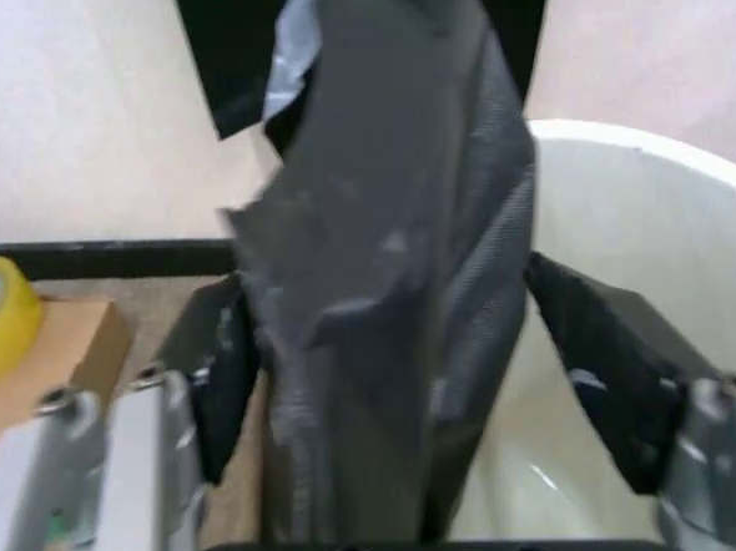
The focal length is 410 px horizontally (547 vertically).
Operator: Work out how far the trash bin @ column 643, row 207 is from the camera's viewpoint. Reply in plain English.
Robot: It's roughly 248 mm from the lens.
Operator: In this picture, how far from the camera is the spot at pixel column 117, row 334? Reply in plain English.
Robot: 490 mm from the camera.
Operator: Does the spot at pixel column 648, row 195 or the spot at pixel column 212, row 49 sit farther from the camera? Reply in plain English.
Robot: The spot at pixel column 212, row 49 is more distant.
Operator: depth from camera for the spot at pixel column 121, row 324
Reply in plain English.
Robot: 497 mm or so.
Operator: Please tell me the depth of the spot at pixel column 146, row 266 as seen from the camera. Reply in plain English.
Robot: I'd say 560 mm.
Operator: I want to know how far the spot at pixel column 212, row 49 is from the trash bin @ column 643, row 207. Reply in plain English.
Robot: Somewhere around 324 mm.
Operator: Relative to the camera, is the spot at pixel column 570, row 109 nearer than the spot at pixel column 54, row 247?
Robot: yep
